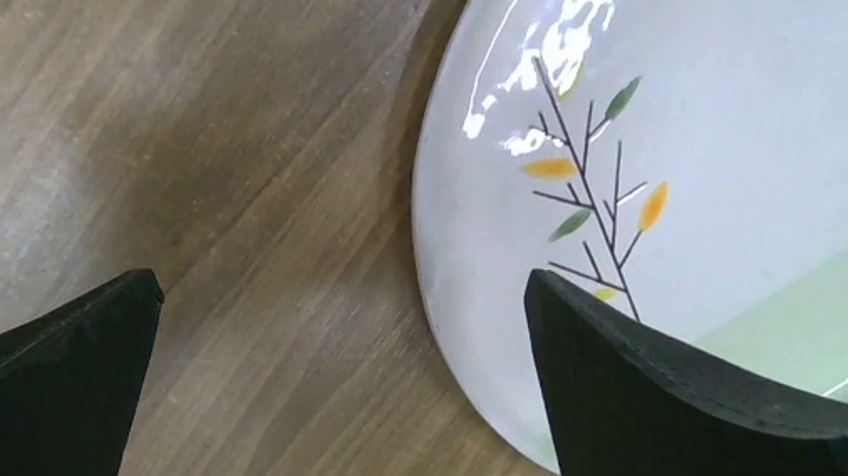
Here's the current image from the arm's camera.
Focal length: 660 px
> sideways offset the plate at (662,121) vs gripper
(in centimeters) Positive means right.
+9.2
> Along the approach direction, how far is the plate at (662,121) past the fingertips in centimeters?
5.8
